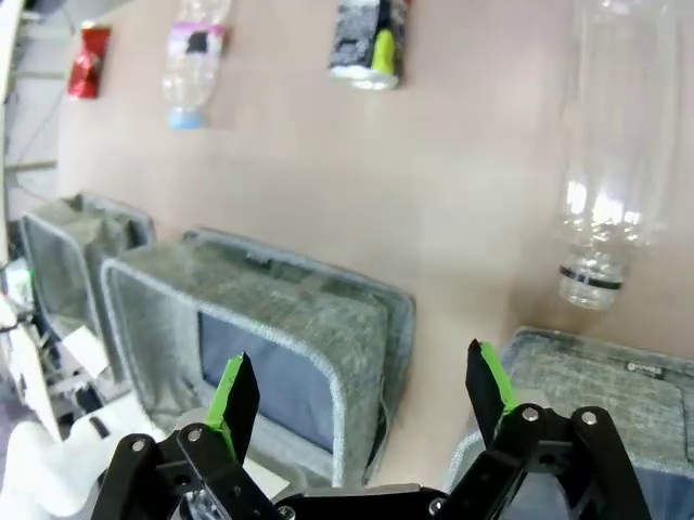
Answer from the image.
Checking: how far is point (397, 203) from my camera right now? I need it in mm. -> About 297 mm
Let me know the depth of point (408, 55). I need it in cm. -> About 26.8 cm
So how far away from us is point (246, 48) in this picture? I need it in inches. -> About 13.4 in
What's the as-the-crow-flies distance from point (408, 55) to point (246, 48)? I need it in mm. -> About 173 mm
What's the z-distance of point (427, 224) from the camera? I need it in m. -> About 0.289 m
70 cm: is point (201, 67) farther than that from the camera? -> No
